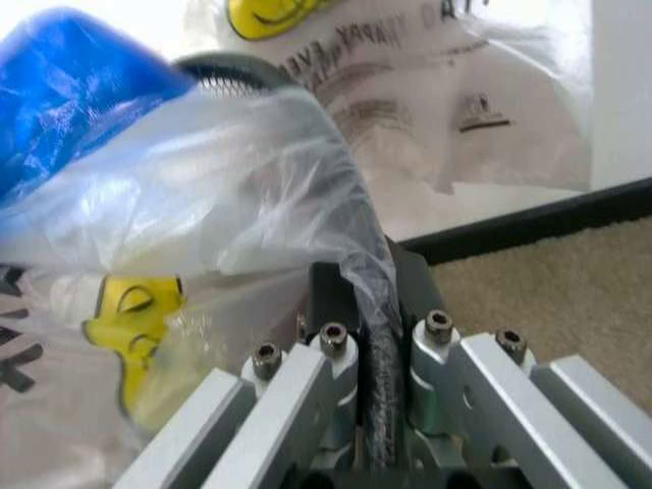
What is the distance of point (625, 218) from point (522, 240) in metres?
0.12

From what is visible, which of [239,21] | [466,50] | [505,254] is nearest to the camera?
[466,50]

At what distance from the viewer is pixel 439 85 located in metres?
0.27

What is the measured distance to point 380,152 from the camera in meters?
0.38

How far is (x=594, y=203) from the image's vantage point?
0.43 metres

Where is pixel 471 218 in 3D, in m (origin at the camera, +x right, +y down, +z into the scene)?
(0.217, -0.028, 0.473)

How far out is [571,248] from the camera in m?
0.45

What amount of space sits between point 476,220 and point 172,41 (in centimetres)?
41.6

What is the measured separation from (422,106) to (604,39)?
0.20 meters

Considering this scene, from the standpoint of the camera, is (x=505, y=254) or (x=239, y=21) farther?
(x=505, y=254)

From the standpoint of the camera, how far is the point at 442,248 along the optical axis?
50.3 centimetres

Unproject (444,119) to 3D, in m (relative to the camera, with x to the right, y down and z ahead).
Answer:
(0.106, -0.080, 0.281)

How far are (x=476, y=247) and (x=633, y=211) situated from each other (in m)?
0.19

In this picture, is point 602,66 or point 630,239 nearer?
point 602,66

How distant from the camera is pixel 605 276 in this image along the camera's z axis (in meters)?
0.42

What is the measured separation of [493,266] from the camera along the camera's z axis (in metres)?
0.49

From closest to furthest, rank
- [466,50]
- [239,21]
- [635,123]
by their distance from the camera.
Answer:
1. [466,50]
2. [239,21]
3. [635,123]

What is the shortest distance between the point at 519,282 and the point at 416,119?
27.0 cm

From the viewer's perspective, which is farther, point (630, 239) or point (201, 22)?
point (630, 239)

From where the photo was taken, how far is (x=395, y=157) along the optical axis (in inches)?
14.96

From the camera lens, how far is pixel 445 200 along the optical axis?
0.46 meters

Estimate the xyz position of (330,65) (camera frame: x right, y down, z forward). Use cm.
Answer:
(1.1, -13.5, 33.3)

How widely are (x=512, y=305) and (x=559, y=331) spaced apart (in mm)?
57
